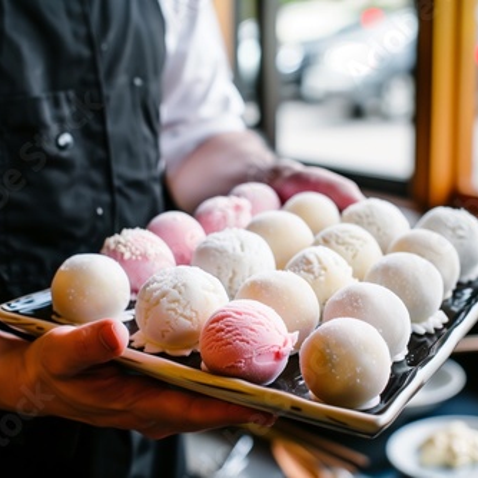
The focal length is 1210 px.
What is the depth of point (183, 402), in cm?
74.9
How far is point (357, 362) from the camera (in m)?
0.711
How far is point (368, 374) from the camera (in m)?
0.710
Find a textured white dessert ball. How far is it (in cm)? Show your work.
Position in the image: (345, 364)
Endpoints: (311, 334), (379, 394)
Size in pixels = √((379 − 311)² + (394 − 334)²) = 91 px
True size ≈ 5.4 cm
Distance from the camera = focal length × true size ÷ size in pixels = 1210 × 5.4 ÷ 91 = 71.8 cm
